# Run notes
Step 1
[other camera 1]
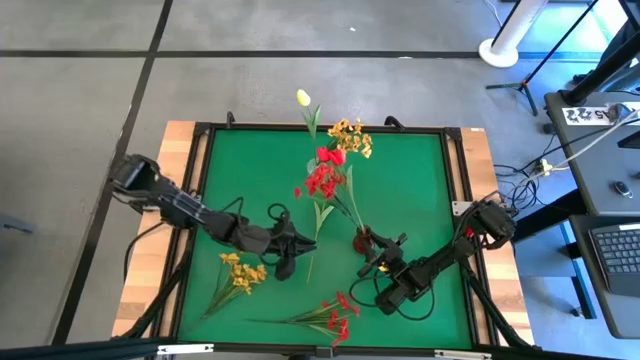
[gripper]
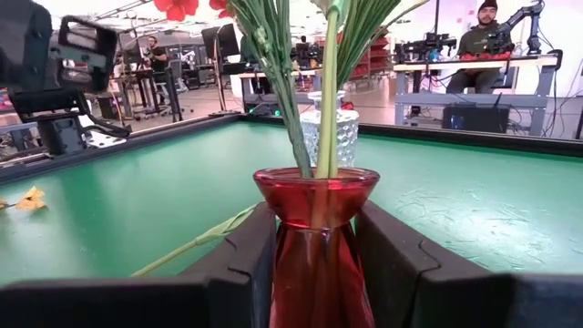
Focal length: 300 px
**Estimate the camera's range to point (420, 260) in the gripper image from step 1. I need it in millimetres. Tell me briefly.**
Looks like 64 mm.

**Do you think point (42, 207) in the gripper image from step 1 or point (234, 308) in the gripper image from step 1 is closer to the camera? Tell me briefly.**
Point (234, 308) in the gripper image from step 1, it seems.

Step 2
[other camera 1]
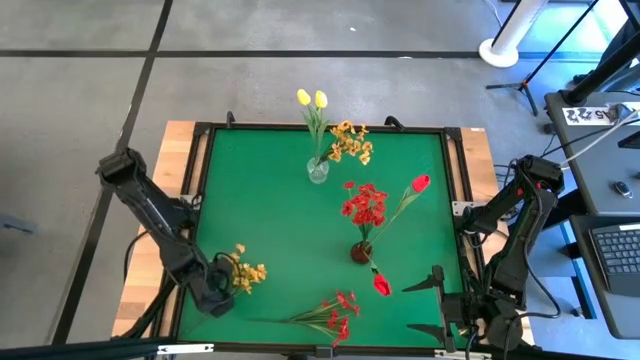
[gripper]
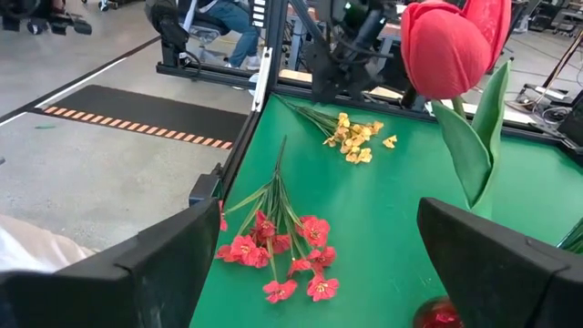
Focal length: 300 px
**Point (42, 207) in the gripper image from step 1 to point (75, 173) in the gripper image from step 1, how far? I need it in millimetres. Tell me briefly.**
127 mm or so.

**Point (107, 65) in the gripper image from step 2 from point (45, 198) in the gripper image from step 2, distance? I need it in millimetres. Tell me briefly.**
roughly 1856 mm

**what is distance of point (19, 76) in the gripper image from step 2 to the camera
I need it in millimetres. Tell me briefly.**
Somewhere near 2412 mm.

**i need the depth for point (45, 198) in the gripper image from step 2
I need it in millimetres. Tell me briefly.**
About 1445 mm from the camera.

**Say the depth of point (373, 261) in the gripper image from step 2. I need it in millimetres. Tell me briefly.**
380 mm, roughly.

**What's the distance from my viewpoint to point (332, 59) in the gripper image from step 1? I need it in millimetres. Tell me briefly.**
100 mm, roughly.

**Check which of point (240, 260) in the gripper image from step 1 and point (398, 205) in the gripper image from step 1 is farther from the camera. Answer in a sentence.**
My answer is point (398, 205) in the gripper image from step 1.

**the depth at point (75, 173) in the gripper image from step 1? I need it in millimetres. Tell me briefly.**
Close to 468 mm.

